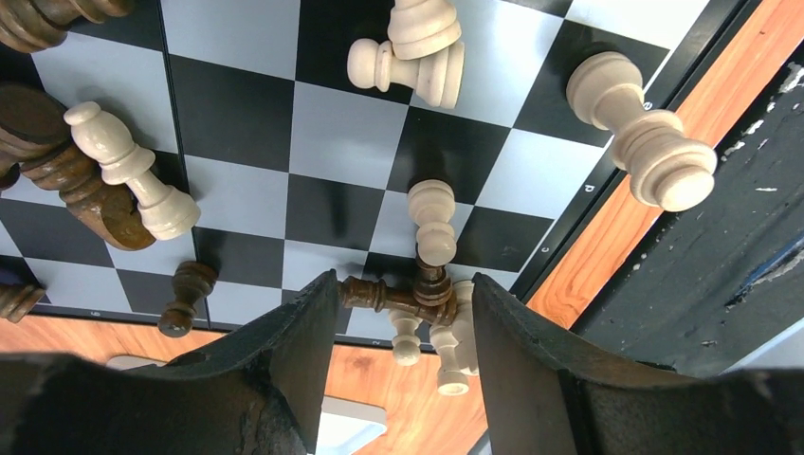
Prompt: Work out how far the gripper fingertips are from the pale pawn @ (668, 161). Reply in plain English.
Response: The gap is 3.7 in.

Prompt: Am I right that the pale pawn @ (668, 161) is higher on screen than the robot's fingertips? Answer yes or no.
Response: Yes.

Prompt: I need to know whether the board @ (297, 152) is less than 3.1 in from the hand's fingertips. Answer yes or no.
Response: Yes.

